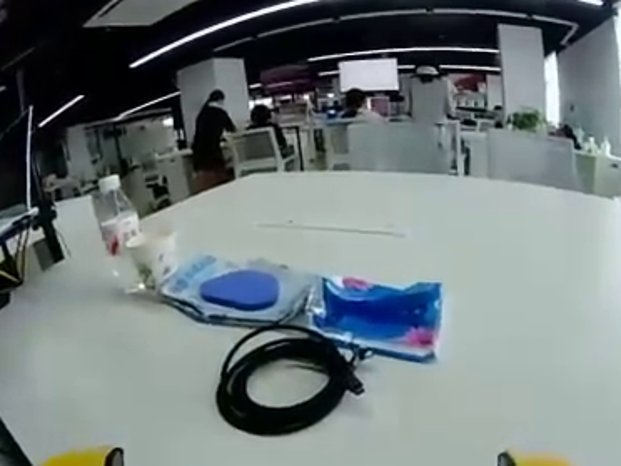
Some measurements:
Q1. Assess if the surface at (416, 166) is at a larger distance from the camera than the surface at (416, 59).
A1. No.

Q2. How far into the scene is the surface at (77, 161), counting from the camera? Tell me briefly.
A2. Approximately 16.8 ft.

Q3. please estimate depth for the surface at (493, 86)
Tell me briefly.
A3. It's about 16.8 ft away.

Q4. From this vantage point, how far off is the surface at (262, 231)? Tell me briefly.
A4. Maybe 2.2 ft.

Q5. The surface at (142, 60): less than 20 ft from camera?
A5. Yes.

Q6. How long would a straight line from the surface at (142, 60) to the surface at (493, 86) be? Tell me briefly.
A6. Best guess: 18.4 ft.

